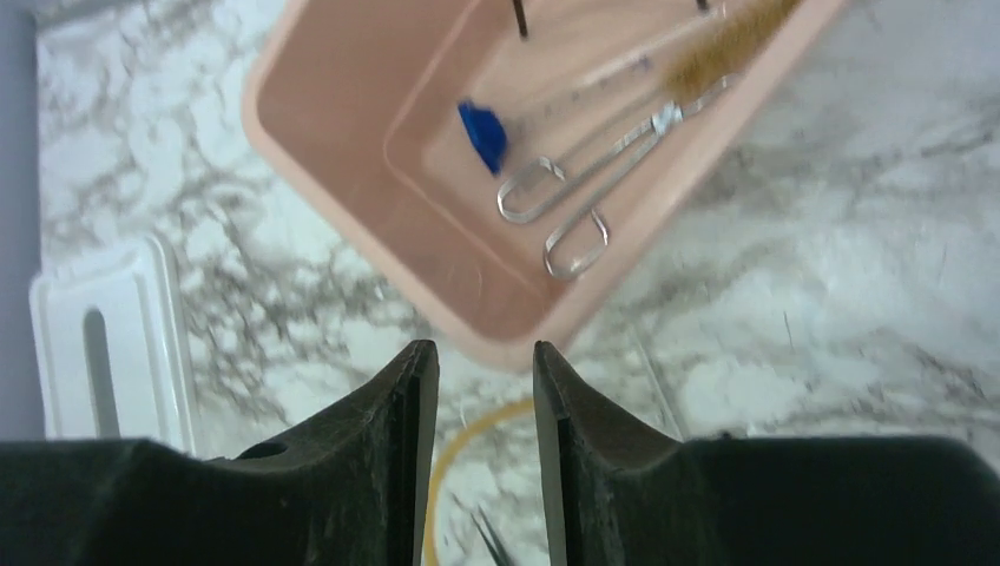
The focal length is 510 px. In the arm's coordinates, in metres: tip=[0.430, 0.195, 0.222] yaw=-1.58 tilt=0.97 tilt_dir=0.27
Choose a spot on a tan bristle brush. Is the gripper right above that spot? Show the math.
Tan bristle brush: at (719, 53)
Spot straight below the gripper: (612, 327)
Offset right in the image ≈ 0.070 m
Offset up in the image ≈ 0.160 m
Image right, in the arm's axes = (cos(yaw), sin(yaw)) = (cos(-1.58), sin(-1.58)) = (-0.009, -1.000)
Image up, in the arm's axes = (-sin(yaw), cos(yaw)) = (1.000, -0.009)
Move = offset right * image right + offset up * image up = 0.070 * (-0.009, -1.000) + 0.160 * (1.000, -0.009) = (0.159, -0.071) m
Goal = tip + move = (0.430, 0.195) + (0.159, -0.071) = (0.589, 0.124) m
Distance to move = sqrt(0.159^2 + (-0.071)^2) = 0.174 m
Lined up (within 0.02 m)? 0.174 >= 0.02, so no
